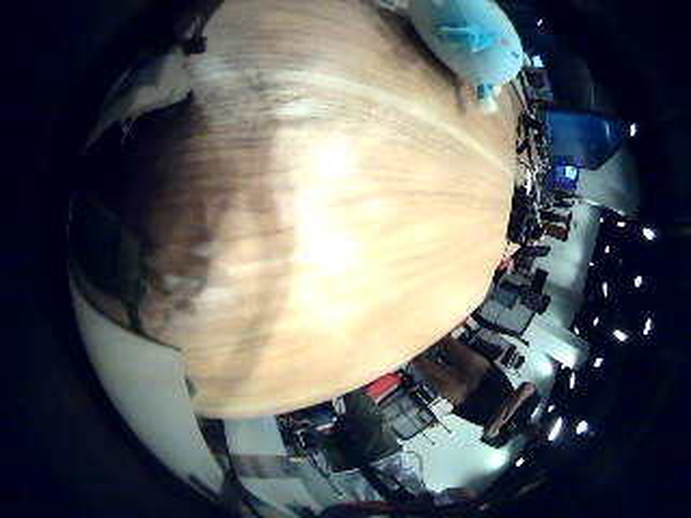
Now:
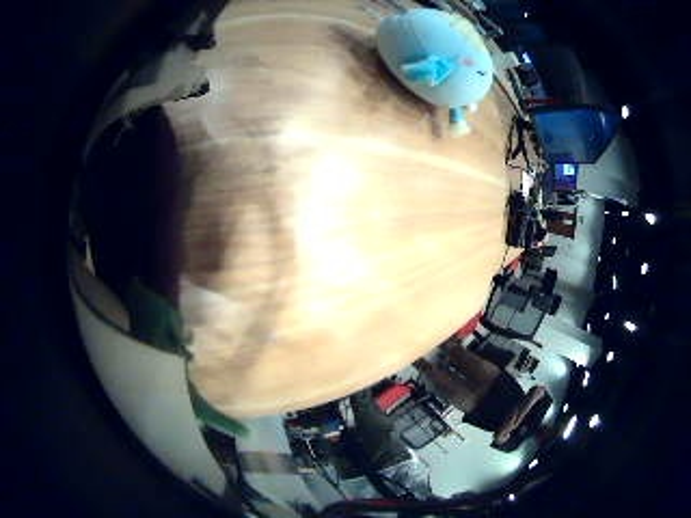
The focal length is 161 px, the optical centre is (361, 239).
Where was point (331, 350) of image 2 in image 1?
[332, 345]
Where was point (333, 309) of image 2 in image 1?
[338, 297]
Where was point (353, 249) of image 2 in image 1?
[367, 223]
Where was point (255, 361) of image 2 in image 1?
[242, 358]
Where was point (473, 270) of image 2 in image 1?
[477, 262]
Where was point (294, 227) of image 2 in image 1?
[297, 187]
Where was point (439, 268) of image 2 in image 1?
[452, 255]
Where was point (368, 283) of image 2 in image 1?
[380, 267]
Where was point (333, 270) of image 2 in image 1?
[342, 248]
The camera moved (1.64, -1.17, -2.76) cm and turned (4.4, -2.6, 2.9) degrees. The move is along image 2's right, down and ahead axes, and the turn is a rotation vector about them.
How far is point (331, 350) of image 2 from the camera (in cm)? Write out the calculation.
Match in image 1: (332, 345)
Lens distortion: too large to triangulate
Depth by eye ≈ 15.2 cm
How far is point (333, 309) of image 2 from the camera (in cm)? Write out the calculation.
Match in image 1: (338, 297)
Lens distortion: small
Without the rotation = (338, 297) rotated by (-4.4, 2.6, -2.9) degrees = (348, 312)
Parallax in x = 348 − 333 = 15 px
Pixels from centre = 348 − 361 = -13 px
Depth = (focal length × move right − pixels from centre × move ahead) ÷ parallax = (161 × 1.64 − (-13) × (-2.76)) ÷ 15 = (264.04 − 35.88) ÷ 15 = 228.16 ÷ 15 = 15.2 cm
